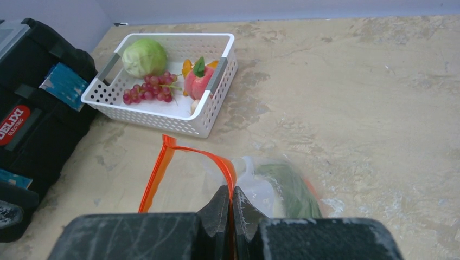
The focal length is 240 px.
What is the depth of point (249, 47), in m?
0.56
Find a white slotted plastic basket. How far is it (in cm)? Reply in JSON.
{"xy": [155, 114], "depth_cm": 41.7}
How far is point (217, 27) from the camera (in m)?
0.63
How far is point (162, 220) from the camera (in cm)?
3.3
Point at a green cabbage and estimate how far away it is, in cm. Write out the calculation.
Pixel: (144, 58)
Edges: (123, 62), (166, 53)
Apparent size = √((166 - 123)² + (62 - 53)²) = 44 px
Actual size ≈ 9.5 cm
Depth = focal length · actual size / apparent size = 240 · 9.5 / 44 = 51.8 cm
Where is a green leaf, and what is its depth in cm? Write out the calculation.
Pixel: (198, 69)
Edges: (199, 59), (199, 77)
Apparent size = 77 - 59 = 18 px
Actual size ≈ 3.6 cm
Depth = focal length · actual size / apparent size = 240 · 3.6 / 18 = 48.0 cm
